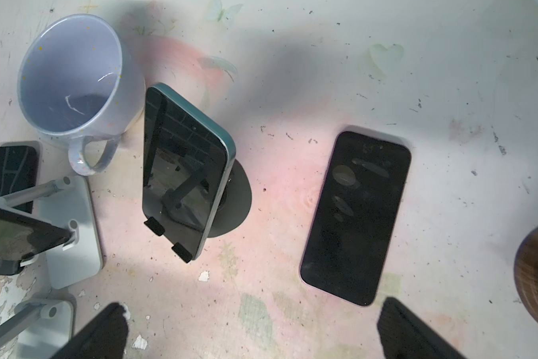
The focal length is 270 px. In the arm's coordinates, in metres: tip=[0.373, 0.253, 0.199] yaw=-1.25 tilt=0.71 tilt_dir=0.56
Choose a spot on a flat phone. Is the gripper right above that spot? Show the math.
Flat phone: at (355, 216)
Spot straight below the gripper: (281, 254)
Error right in the picture ≈ 0.072 m
Error up in the picture ≈ 0.034 m
Picture right, in the arm's axes = (cos(yaw), sin(yaw)) = (cos(-1.25), sin(-1.25)) = (0.315, -0.949)
Picture up, in the arm's axes = (-sin(yaw), cos(yaw)) = (0.949, 0.315)
Move = error right * picture right + error up * picture up = 0.072 * (0.315, -0.949) + 0.034 * (0.949, 0.315) = (0.055, -0.058) m
Goal = tip + move = (0.373, 0.253) + (0.055, -0.058) = (0.428, 0.195) m
Distance to move = sqrt(0.055^2 + (-0.058)^2) = 0.080 m
Lined up (within 0.02 m)? 0.080 >= 0.02, so no
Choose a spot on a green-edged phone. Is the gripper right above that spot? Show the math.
Green-edged phone: at (185, 166)
Spot straight below the gripper: (281, 254)
Error right in the picture ≈ -0.058 m
Error up in the picture ≈ 0.064 m
Picture right, in the arm's axes = (cos(yaw), sin(yaw)) = (cos(-1.25), sin(-1.25)) = (0.315, -0.949)
Picture up, in the arm's axes = (-sin(yaw), cos(yaw)) = (0.949, 0.315)
Move = error right * picture right + error up * picture up = -0.058 * (0.315, -0.949) + 0.064 * (0.949, 0.315) = (0.042, 0.075) m
Goal = tip + move = (0.373, 0.253) + (0.042, 0.075) = (0.415, 0.328) m
Distance to move = sqrt(0.042^2 + 0.075^2) = 0.086 m
Lined up (within 0.02 m)? 0.086 >= 0.02, so no
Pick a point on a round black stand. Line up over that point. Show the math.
Round black stand: at (238, 200)
Spot straight below the gripper: (281, 254)
Error right in the picture ≈ -0.043 m
Error up in the picture ≈ 0.050 m
Picture right, in the arm's axes = (cos(yaw), sin(yaw)) = (cos(-1.25), sin(-1.25)) = (0.315, -0.949)
Picture up, in the arm's axes = (-sin(yaw), cos(yaw)) = (0.949, 0.315)
Move = error right * picture right + error up * picture up = -0.043 * (0.315, -0.949) + 0.050 * (0.949, 0.315) = (0.034, 0.057) m
Goal = tip + move = (0.373, 0.253) + (0.034, 0.057) = (0.407, 0.310) m
Distance to move = sqrt(0.034^2 + 0.057^2) = 0.066 m
Already lined up (within 0.02 m)? 0.066 >= 0.02, so no
